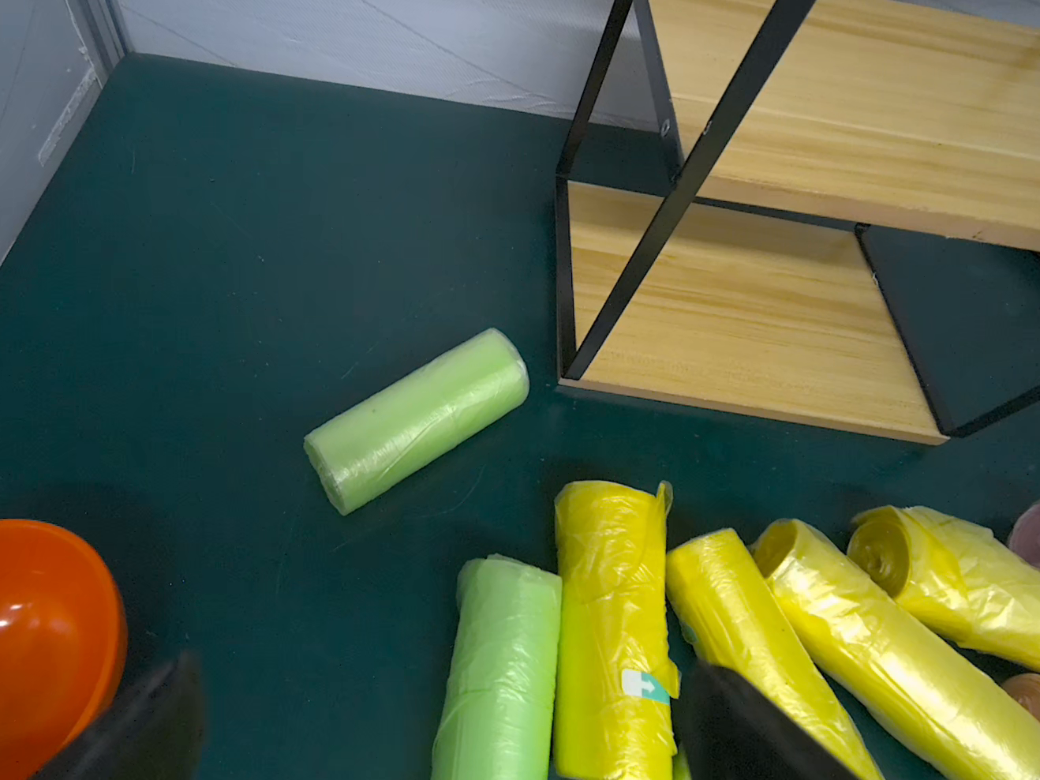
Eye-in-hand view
<question>To reach the outermost yellow roll seen at column 1015, row 613, which way would the light green roll seen at column 415, row 418 need to slide across the image, right or left?
A: right
B: left</question>
<answer>A</answer>
<question>The outermost yellow roll seen at column 1015, row 613 is the goal: which vertical direction on screen gets the light green roll seen at column 415, row 418 there?
A: down
B: up</question>
<answer>A</answer>
<question>Considering only width, is the light green roll seen at column 415, row 418 narrow enough to pass between fingers opened to 11 centimeters?
A: No
B: Yes</question>
<answer>B</answer>
